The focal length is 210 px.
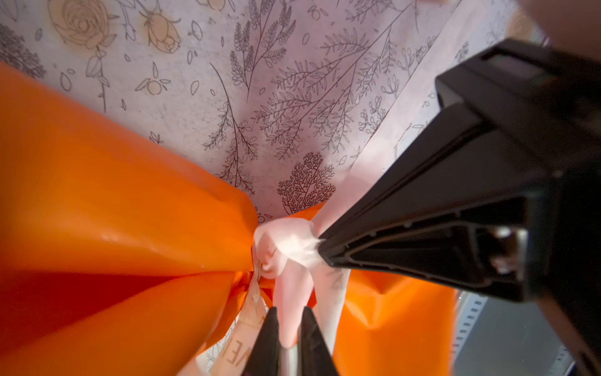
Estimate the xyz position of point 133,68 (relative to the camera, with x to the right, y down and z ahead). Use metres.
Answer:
(-0.095, -0.073, 0.127)

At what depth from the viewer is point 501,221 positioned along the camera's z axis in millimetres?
57

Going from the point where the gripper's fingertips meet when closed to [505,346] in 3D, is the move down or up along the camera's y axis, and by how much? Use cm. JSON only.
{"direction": "down", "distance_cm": 18.1}

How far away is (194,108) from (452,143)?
0.144 meters

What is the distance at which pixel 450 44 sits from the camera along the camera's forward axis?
18.9cm

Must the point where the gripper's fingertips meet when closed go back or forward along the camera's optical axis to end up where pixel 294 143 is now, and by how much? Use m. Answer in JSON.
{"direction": "forward", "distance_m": 0.073}

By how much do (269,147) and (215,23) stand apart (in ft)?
0.264

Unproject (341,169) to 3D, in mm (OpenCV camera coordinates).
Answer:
(44, -23, 185)

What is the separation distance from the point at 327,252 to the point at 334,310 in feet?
0.096

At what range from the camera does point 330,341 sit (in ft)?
0.343

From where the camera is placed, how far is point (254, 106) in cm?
15.2

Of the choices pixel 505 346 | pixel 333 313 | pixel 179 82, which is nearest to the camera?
pixel 333 313

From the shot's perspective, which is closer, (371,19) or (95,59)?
(95,59)

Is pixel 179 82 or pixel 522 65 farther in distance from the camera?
pixel 179 82

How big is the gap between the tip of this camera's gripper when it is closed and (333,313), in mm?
26

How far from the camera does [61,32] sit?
0.114 meters

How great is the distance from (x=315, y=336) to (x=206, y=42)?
6.45 inches

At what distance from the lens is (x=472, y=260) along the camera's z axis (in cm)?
8.3

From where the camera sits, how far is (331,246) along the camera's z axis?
10.0 centimetres

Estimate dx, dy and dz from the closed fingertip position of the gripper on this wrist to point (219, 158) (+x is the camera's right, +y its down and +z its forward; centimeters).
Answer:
(-5.1, -7.8, 5.9)

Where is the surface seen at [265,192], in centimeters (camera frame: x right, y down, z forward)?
(-2.1, -0.4, 16.9)

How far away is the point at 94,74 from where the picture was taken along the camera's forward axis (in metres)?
0.122

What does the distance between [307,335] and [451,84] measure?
0.353ft

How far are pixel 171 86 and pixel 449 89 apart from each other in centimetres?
15.1

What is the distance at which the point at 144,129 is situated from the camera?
0.135 metres

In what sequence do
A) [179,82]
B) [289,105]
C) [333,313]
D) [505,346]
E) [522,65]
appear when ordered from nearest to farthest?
[522,65]
[333,313]
[179,82]
[289,105]
[505,346]

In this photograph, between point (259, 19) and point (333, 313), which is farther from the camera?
point (259, 19)
